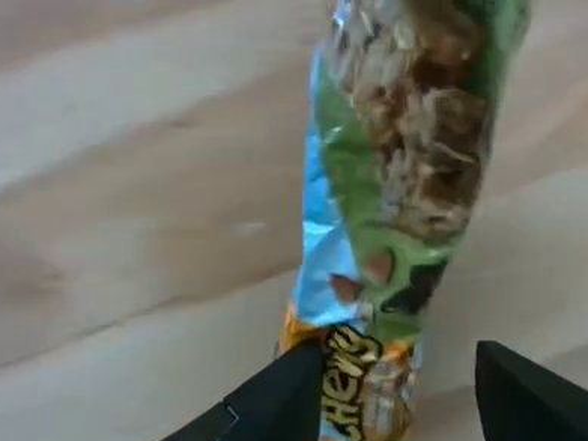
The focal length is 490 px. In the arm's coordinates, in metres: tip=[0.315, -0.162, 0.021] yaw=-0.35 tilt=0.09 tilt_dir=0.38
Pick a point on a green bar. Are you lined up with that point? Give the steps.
Green bar: at (412, 136)
Spot straight below the gripper: (399, 360)
Offset right in the image ≈ 0.000 m
Offset up in the image ≈ 0.048 m
Image right, in the arm's axes = (cos(yaw), sin(yaw)) = (cos(-0.35), sin(-0.35)) = (0.939, -0.343)
Image up, in the arm's axes = (-sin(yaw), cos(yaw)) = (0.343, 0.939)
Move = offset right · image right + offset up · image up = 0.000 · (0.939, -0.343) + 0.048 · (0.343, 0.939) = (0.016, 0.045) m
New position = tip + move = (0.315, -0.162) + (0.016, 0.045) = (0.331, -0.117) m
Length of the move = √(0.016² + 0.045²) = 0.048 m
Lined up (within 0.02 m)? 0.048 ≥ 0.02, so no
